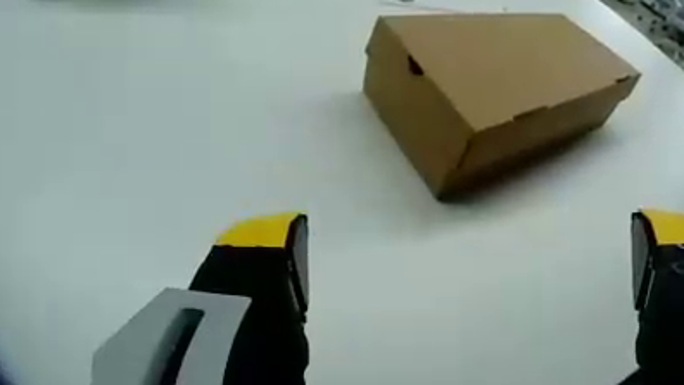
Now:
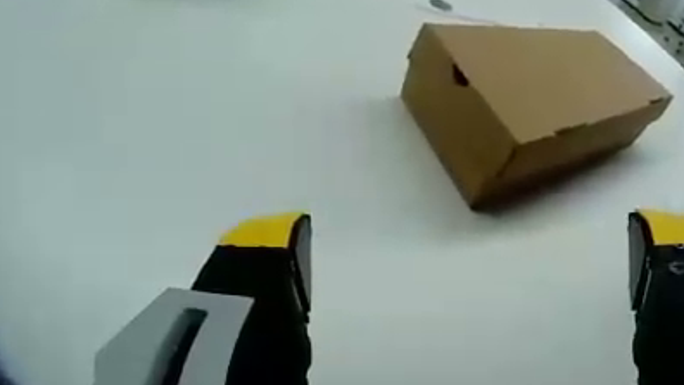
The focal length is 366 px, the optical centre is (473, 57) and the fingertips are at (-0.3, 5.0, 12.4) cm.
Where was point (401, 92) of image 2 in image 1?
[363, 87]
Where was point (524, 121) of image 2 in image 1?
[480, 109]
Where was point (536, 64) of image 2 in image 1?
[495, 50]
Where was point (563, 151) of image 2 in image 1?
[524, 136]
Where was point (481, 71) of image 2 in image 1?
[437, 61]
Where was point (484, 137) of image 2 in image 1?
[443, 127]
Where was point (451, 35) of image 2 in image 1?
[406, 26]
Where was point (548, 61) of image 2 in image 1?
[508, 46]
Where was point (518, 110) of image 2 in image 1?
[475, 97]
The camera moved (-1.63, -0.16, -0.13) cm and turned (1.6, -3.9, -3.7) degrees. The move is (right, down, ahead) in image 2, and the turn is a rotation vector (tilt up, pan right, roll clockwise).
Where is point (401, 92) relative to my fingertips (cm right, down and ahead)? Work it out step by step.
Same point in image 1: (363, 87)
Lens distortion: too large to triangulate
Depth by eye ~ 37.7 cm
Right of the camera = (x - centre x) * depth / focal length = (401 - 473) * 37.7 / 366 = -7.4 cm
Down from the camera = (y - centre y) * depth / focal length = (92 - 57) * 37.7 / 366 = 3.6 cm
Offset = (right, down, depth) - fingertips = (-7.4, 3.6, 37.7) - (-0.3, 5.0, 12.4) = (-7.1, -1.4, 25.3) cm
Between the fingers? no
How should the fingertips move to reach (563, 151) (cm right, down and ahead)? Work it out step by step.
Same point in image 1: (524, 136)
Lens distortion: too large to triangulate
Depth by eye ~ 30.4 cm
Right of the camera ~ 7.9 cm
Down from the camera ~ 8.1 cm
Offset = (right, down, depth) - fingertips = (7.9, 8.1, 30.4) - (-0.3, 5.0, 12.4) = (8.2, 3.1, 18.0) cm
Between the fingers? no
